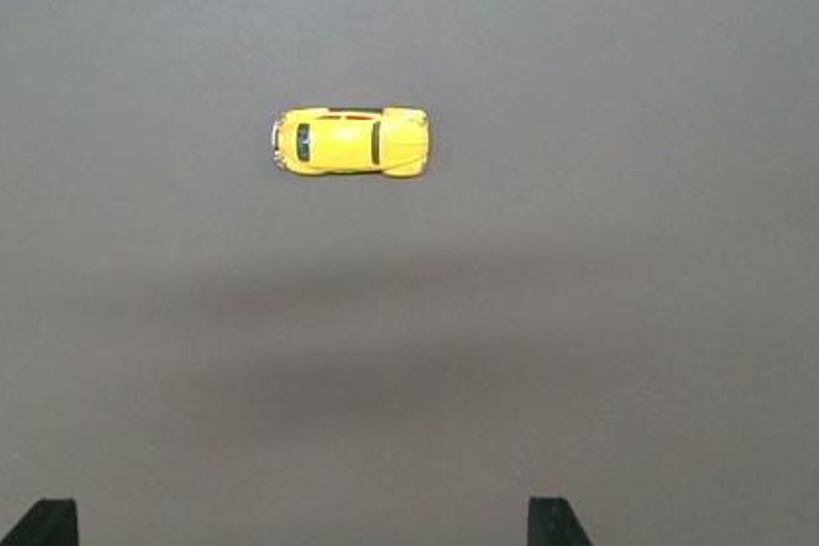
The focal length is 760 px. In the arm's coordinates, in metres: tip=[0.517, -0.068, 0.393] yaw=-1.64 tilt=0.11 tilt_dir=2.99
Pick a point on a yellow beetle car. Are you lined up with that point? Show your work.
Yellow beetle car: pixel (348, 144)
Where the gripper would land: (344, 203)
Error right in the picture ≈ 0.004 m
Error up in the picture ≈ 0.045 m
Picture right, in the arm's axes = (cos(yaw), sin(yaw)) = (cos(-1.64), sin(-1.64)) = (-0.069, -0.998)
Picture up, in the arm's axes = (-sin(yaw), cos(yaw)) = (0.998, -0.069)
Move = error right × picture right + error up × picture up = 0.004 × (-0.069, -0.998) + 0.045 × (0.998, -0.069) = (0.045, -0.007) m
New position = tip + move = (0.517, -0.068) + (0.045, -0.007) = (0.562, -0.075) m
Distance to move = √(0.045² + (-0.007)²) = 0.046 m
Lined up (within 0.02 m)? 0.046 ≥ 0.02, so no
